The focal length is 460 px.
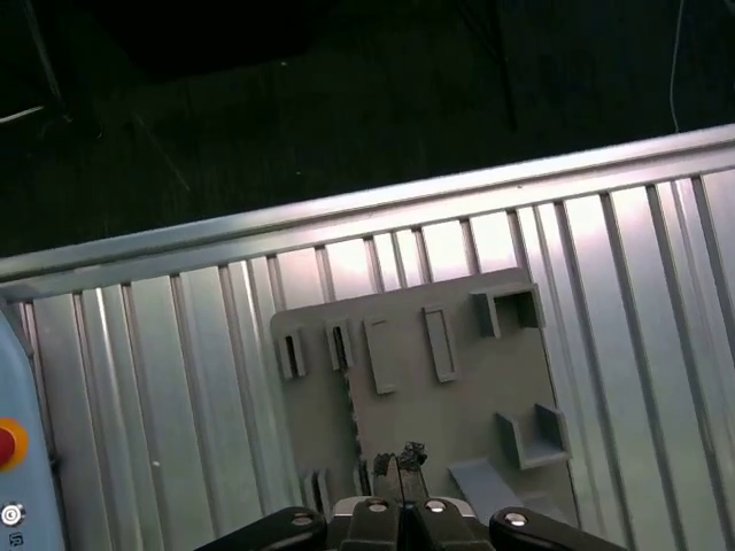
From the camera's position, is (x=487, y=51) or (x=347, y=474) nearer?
(x=347, y=474)

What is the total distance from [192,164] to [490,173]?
1.016 m

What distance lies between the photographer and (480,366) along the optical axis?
1.176 feet

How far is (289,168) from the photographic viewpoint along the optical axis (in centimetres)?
119.6

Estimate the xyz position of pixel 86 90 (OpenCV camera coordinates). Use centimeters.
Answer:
(-74.2, -51.0, 119.7)

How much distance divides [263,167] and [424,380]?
973mm

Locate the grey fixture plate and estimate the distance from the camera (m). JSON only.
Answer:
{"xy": [461, 401], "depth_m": 0.356}

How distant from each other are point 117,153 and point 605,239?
1.221 metres

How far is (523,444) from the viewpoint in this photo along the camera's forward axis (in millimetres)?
343

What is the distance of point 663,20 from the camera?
1.265 metres

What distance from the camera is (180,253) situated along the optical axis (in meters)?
0.367

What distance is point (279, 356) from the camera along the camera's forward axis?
0.354 meters

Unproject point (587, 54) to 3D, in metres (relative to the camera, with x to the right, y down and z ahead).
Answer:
(0.614, -0.629, 1.246)

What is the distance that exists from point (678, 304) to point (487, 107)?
98.3cm

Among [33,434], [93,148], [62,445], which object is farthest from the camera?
[93,148]

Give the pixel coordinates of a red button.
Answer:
(6, 441)

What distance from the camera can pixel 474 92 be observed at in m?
1.222

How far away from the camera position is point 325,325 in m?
0.357

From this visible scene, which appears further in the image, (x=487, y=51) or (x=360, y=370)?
(x=487, y=51)
